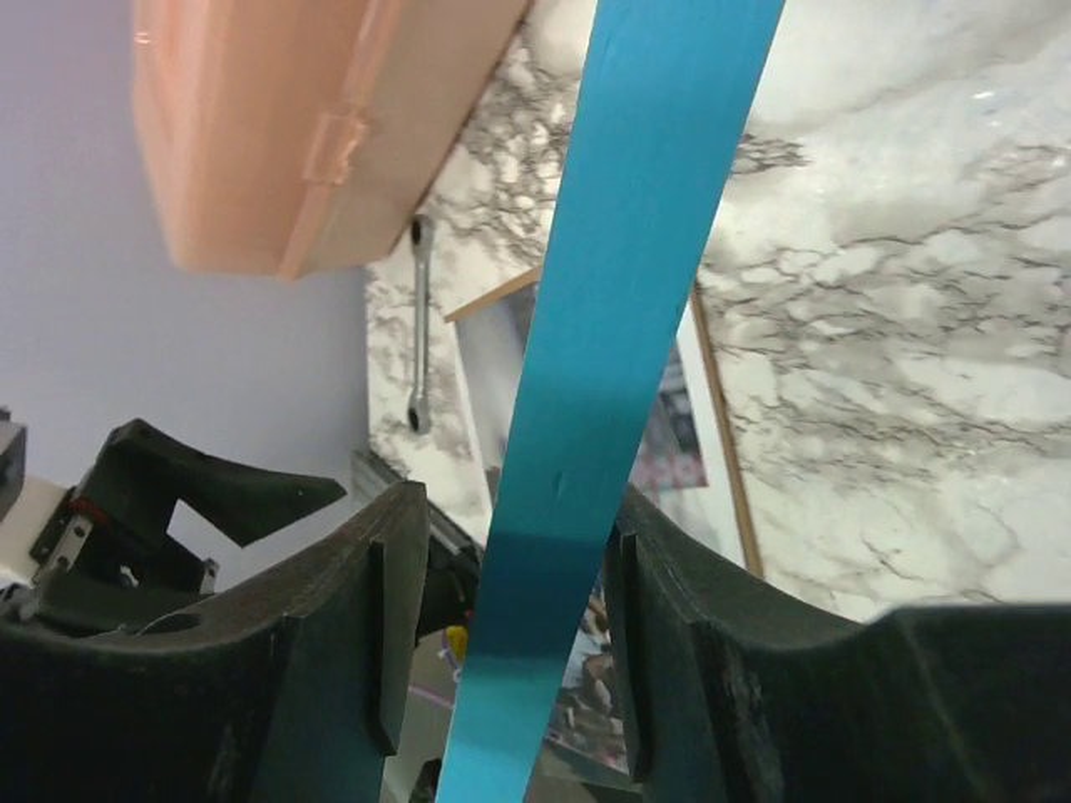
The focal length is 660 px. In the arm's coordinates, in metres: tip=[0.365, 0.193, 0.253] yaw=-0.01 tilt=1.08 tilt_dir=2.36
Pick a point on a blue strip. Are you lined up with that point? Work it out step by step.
Blue strip: at (675, 66)
Where the gripper would land if lowered vertically: (956, 378)
Gap right in the picture ≈ 0.055 m, after correcting for the viewing angle (in raw pixels, the point is left of the landing spot)
Gap up in the picture ≈ 0.075 m
Picture right, in the arm's axes = (cos(yaw), sin(yaw)) = (cos(-0.01), sin(-0.01)) = (1.000, -0.010)
Picture up, in the arm's axes = (-sin(yaw), cos(yaw)) = (0.010, 1.000)
Move = gap right · picture right + gap up · picture up = 0.055 · (1.000, -0.010) + 0.075 · (0.010, 1.000) = (0.056, 0.074) m
Target = tip + move = (0.365, 0.193) + (0.056, 0.074) = (0.421, 0.267) m
Length of the move = √(0.056² + 0.074²) = 0.093 m
Lined up (within 0.02 m)? 0.093 ≥ 0.02, so no
